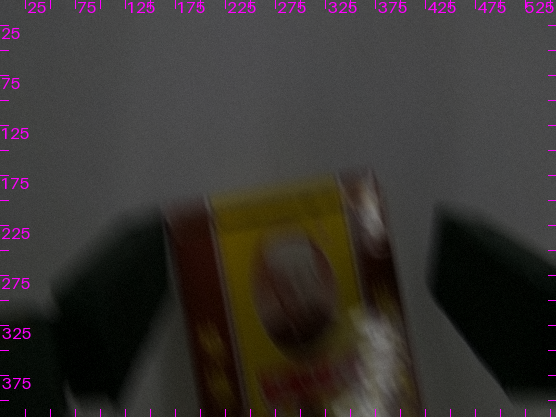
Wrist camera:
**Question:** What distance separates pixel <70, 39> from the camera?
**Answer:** Close to 11.8 cm.

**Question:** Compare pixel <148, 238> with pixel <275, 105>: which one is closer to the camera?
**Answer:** Pixel <148, 238>, I think.

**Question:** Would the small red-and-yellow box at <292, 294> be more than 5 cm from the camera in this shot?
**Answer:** yes

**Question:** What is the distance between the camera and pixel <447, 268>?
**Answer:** It's roughly 9.0 cm from the lens.

